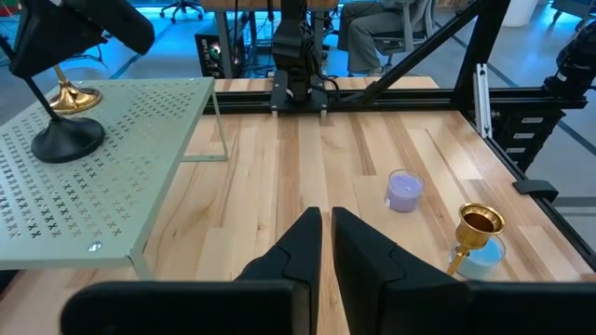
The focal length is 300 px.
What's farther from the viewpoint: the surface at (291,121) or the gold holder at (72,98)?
The surface at (291,121).
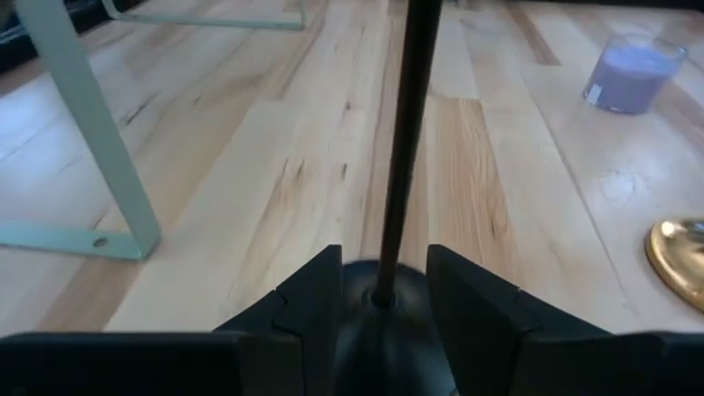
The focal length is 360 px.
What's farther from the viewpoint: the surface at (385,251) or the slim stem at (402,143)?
The surface at (385,251).
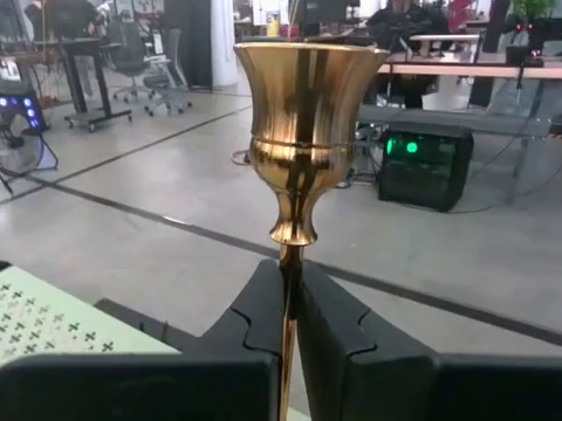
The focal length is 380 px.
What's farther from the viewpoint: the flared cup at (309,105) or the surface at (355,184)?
The surface at (355,184).
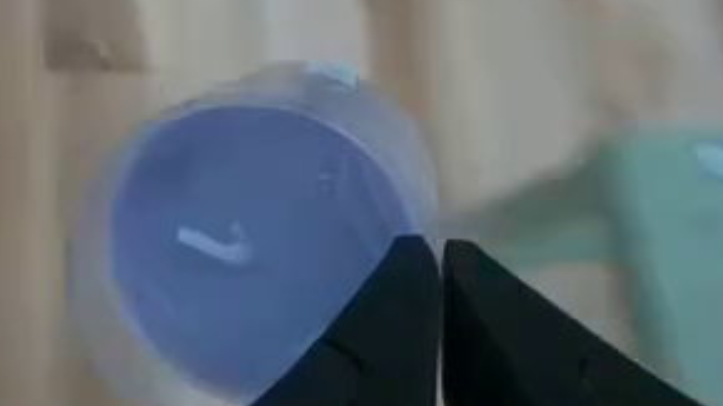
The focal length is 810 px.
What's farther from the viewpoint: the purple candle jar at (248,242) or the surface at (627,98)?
The surface at (627,98).
